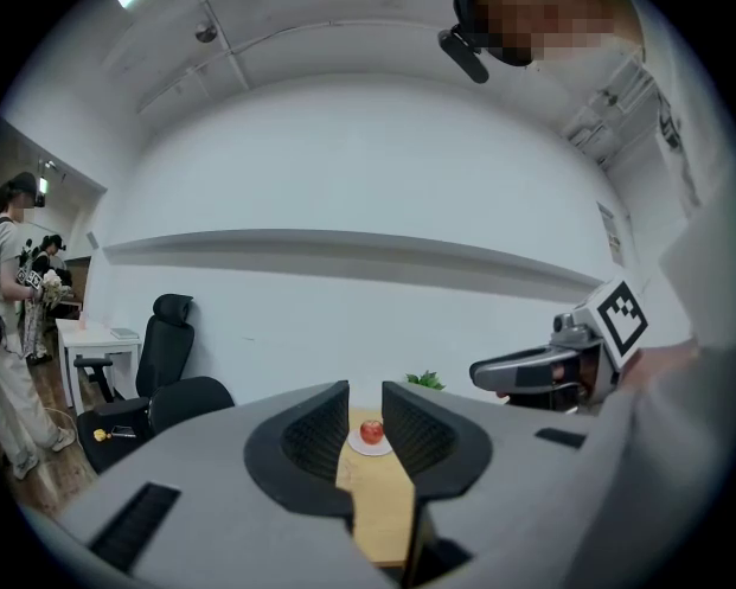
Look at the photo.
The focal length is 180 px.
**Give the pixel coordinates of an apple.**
(372, 433)

